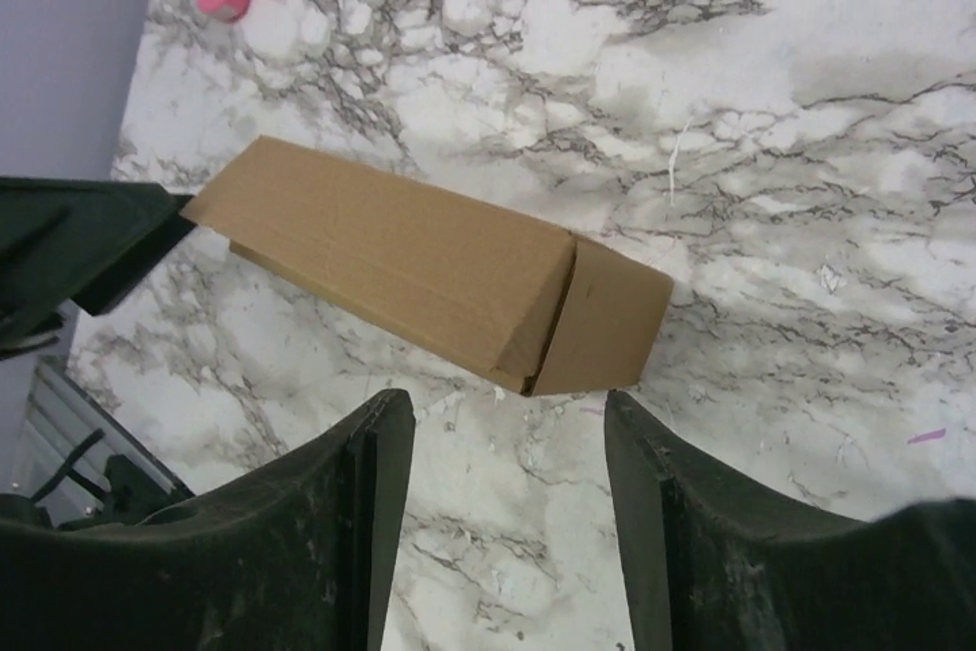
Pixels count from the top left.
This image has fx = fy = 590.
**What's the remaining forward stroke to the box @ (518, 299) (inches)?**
1.5 in

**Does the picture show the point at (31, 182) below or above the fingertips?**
above

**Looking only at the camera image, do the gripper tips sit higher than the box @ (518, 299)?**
no

